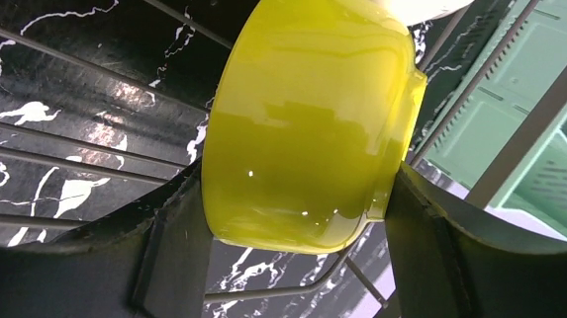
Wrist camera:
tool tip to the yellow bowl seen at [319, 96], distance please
0.046 metres
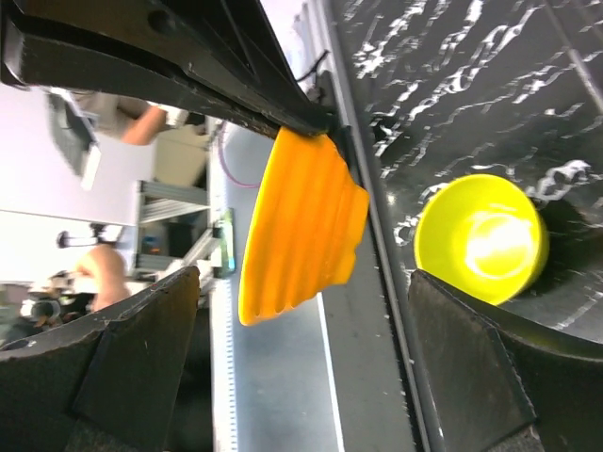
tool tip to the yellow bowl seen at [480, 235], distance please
0.260 metres
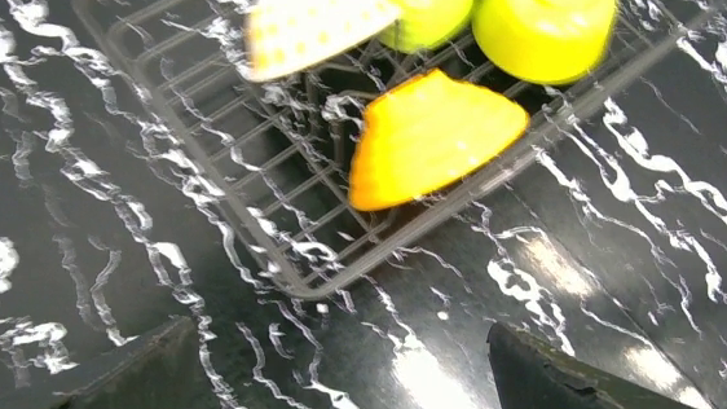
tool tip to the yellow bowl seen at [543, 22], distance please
0.338 metres
